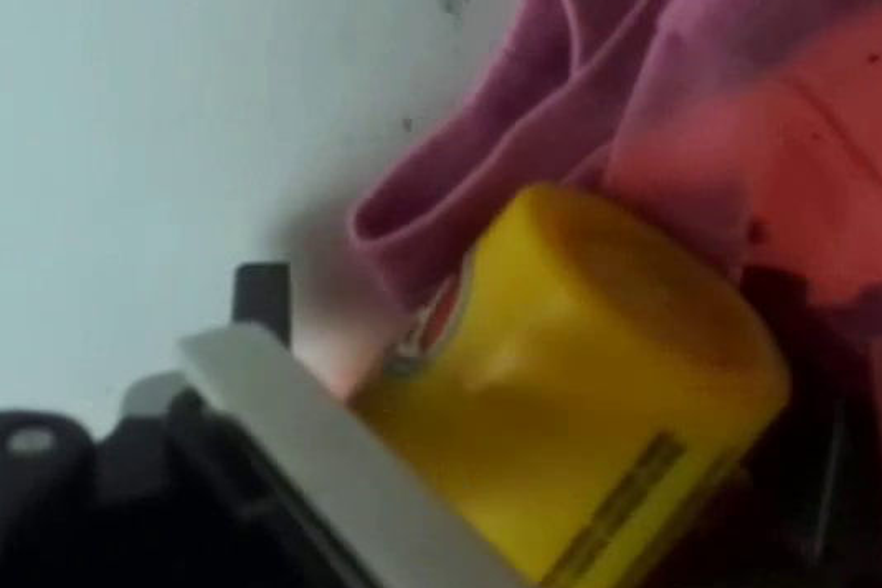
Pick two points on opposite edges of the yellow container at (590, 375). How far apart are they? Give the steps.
Physical span: about 3.7 cm
Edge pixels: (449, 281), (709, 501)
Span in the image = sqrt((709 - 449)^2 + (501 - 281)^2) = 341 px
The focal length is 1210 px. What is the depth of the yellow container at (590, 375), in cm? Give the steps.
Distance = focal length * physical span / span in the image = 1210 * 3.7 / 341 = 13.1 cm
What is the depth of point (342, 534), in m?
0.092
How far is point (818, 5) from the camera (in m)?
0.131
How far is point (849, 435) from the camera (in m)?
0.132
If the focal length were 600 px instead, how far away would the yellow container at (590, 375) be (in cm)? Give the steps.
Distance = focal length * physical span / span in the image = 600 * 3.7 / 341 = 6.5 cm
